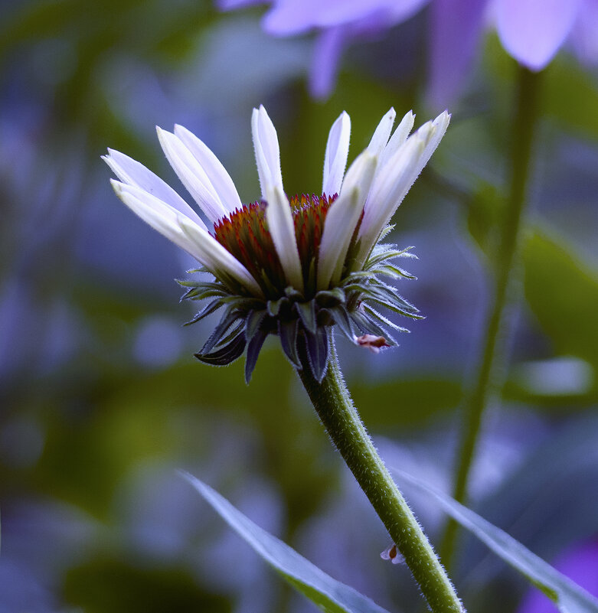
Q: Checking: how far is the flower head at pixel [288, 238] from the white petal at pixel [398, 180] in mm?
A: approximately 20 millimetres
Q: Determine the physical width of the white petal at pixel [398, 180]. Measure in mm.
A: approximately 5 millimetres
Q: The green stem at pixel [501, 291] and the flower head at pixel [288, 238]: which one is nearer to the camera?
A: the flower head
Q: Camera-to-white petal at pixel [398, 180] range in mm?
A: approximately 198 millimetres
